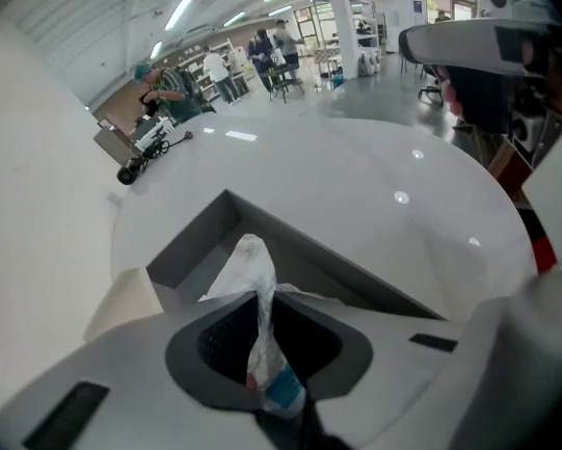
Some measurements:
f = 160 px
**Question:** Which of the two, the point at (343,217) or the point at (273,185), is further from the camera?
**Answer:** point at (273,185)

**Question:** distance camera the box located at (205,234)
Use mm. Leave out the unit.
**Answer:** 173

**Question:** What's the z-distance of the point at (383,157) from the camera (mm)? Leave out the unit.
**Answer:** 207

